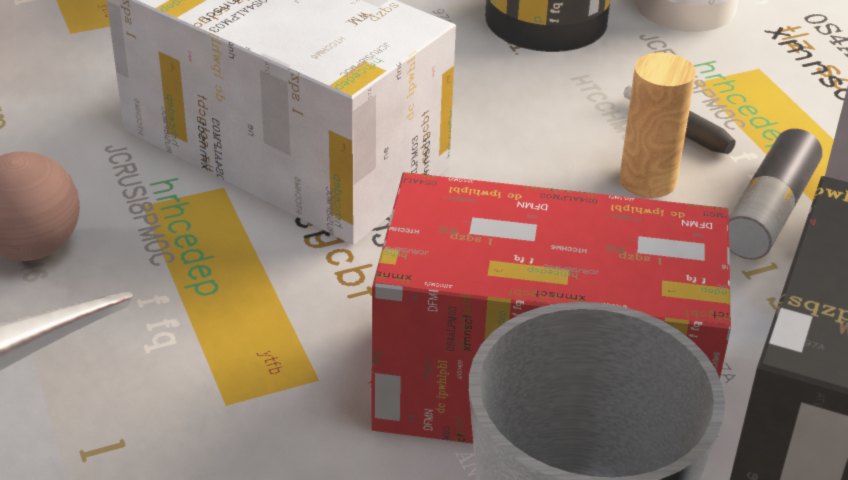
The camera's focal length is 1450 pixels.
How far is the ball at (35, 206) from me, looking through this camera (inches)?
21.5
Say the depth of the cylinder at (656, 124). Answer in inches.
23.2
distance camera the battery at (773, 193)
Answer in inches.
23.0
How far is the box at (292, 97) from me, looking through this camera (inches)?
22.0
